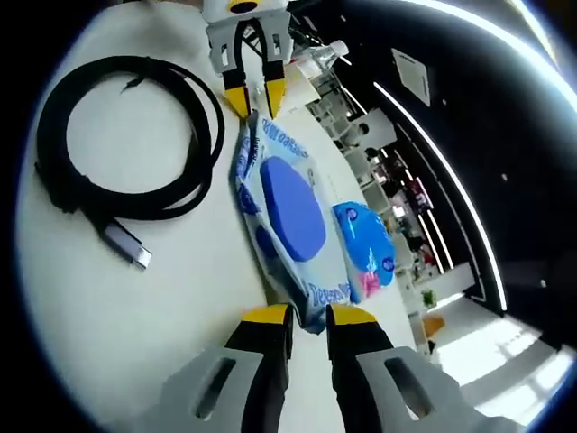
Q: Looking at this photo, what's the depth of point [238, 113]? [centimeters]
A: 18.6 cm or so.
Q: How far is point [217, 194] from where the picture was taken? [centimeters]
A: It's about 11.7 cm away.
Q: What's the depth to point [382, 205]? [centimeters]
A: About 235.3 cm from the camera.
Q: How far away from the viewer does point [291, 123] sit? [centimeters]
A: 37.6 cm.
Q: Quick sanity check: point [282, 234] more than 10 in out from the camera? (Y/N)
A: N.
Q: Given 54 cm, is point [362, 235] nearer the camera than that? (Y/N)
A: Y.
